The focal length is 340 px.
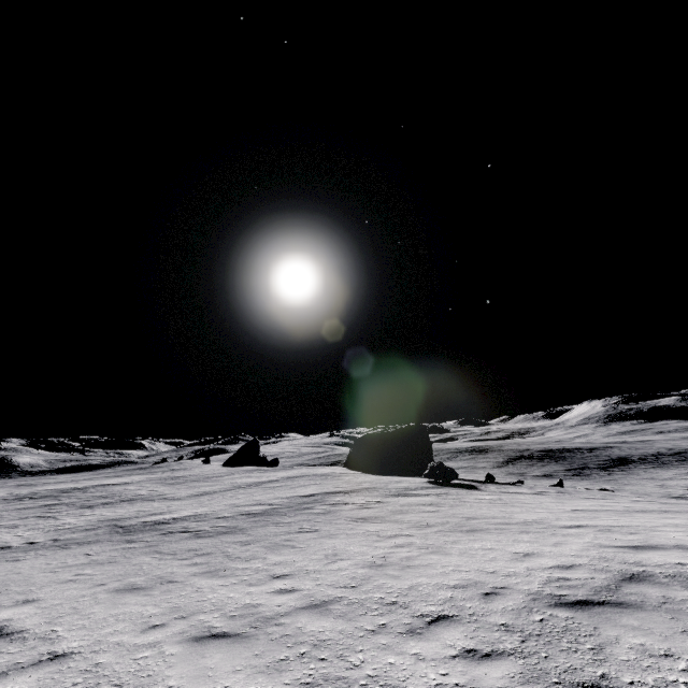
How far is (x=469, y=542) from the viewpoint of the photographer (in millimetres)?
9594

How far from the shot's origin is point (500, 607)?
18.2 ft

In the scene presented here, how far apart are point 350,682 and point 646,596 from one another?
16.7 feet

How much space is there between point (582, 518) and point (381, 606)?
32.5 feet

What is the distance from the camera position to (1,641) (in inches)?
234

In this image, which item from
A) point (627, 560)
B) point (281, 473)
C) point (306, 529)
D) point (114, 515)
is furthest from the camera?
point (281, 473)

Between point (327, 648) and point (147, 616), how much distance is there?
3.90 metres

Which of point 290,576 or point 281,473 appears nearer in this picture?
point 290,576

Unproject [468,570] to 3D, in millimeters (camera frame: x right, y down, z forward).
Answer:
(2662, 4851, 7375)

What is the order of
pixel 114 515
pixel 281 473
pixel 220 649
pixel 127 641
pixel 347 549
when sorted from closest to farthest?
pixel 220 649, pixel 127 641, pixel 347 549, pixel 114 515, pixel 281 473

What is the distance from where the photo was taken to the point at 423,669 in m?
4.13

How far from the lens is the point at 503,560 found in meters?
7.83

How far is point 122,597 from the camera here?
24.9 ft

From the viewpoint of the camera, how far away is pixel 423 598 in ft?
20.1

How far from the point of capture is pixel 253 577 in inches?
318

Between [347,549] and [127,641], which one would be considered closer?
[127,641]

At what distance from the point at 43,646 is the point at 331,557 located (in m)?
5.90

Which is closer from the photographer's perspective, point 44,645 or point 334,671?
point 334,671

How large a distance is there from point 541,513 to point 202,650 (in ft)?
42.7

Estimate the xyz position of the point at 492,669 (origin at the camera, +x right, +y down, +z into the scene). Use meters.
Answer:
(1.75, 3.81, 4.04)

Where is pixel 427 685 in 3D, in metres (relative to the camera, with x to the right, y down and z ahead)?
(0.93, 3.81, 3.84)

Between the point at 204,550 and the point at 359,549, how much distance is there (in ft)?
17.0

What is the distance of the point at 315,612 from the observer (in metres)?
5.90
